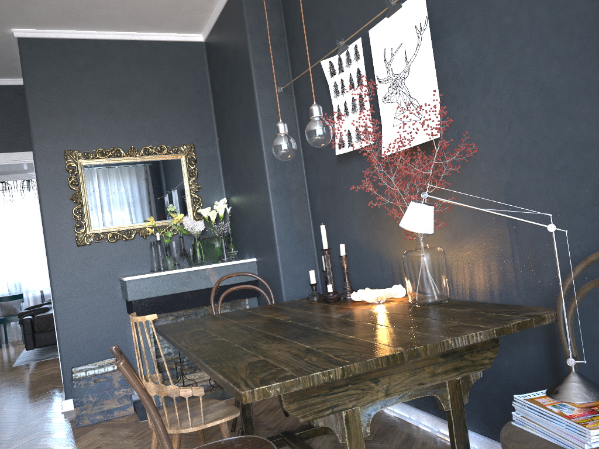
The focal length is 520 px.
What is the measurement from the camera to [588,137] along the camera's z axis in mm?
1699

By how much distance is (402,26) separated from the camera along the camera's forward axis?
2370mm

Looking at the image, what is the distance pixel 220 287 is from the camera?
3.98 m

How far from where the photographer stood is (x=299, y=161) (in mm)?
3745

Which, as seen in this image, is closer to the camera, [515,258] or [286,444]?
[515,258]

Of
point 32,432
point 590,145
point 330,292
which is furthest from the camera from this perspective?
point 32,432

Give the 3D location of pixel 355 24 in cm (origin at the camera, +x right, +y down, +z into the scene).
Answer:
(31, -117, 290)

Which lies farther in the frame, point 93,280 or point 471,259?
point 93,280

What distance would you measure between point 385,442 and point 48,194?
10.3 feet

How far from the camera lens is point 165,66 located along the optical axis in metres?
4.52

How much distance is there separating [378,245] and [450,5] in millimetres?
1303

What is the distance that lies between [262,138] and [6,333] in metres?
7.31

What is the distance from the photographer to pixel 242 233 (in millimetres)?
4329

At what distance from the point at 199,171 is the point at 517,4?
3.17 m

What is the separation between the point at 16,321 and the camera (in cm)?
838

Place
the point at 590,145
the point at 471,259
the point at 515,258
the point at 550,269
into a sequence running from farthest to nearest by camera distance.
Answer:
the point at 471,259
the point at 515,258
the point at 550,269
the point at 590,145

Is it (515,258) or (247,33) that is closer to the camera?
(515,258)

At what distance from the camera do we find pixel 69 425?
363 centimetres

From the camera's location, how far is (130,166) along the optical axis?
4.33 metres

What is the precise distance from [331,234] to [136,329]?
1.65m

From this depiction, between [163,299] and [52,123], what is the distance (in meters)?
1.70

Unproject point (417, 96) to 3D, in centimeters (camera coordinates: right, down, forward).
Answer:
(53, -61, 233)

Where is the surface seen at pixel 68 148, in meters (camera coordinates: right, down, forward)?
(-1.85, -0.68, 4.17)
